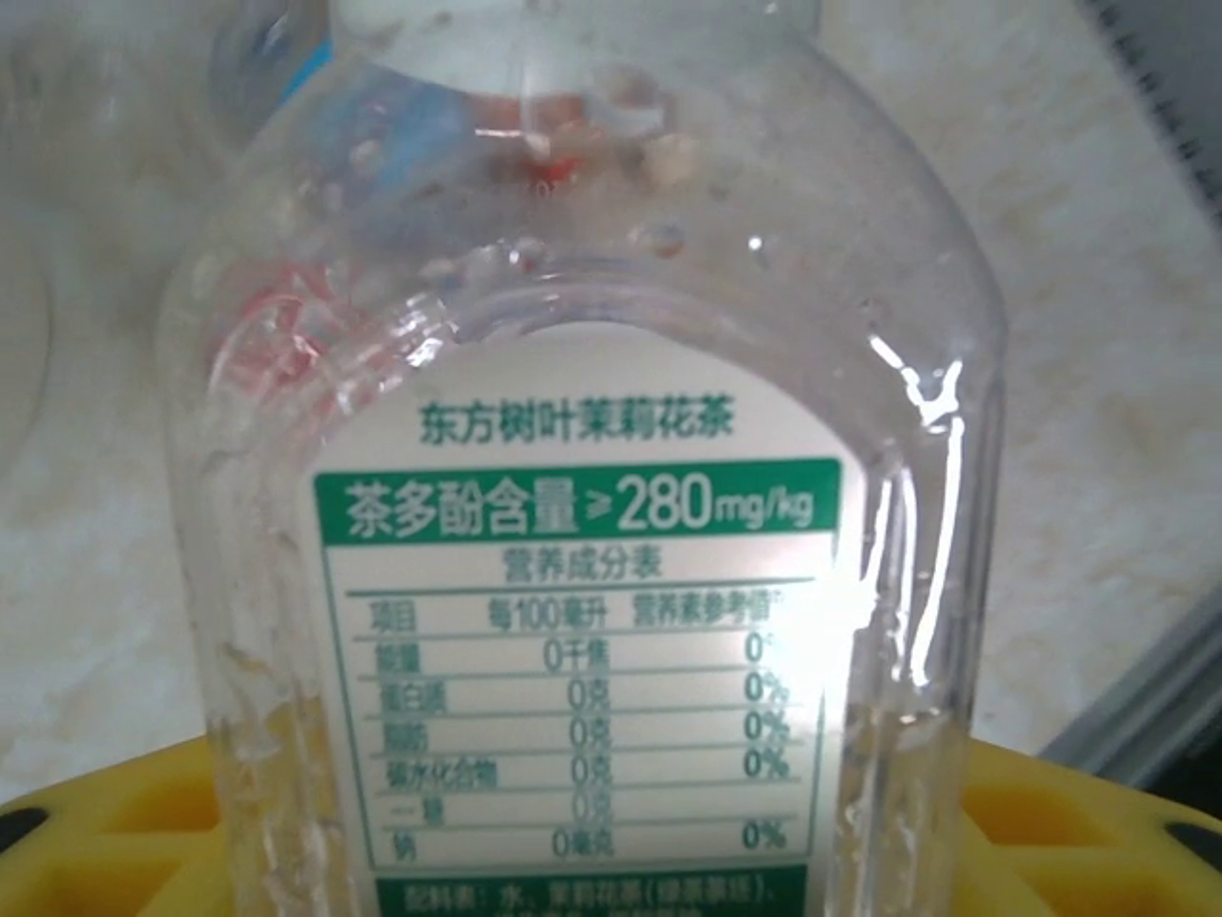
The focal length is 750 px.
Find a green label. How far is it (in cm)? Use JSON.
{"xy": [715, 497], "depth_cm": 4.8}
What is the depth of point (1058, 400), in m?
0.439
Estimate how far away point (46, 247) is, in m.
0.302
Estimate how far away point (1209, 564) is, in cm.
44.8
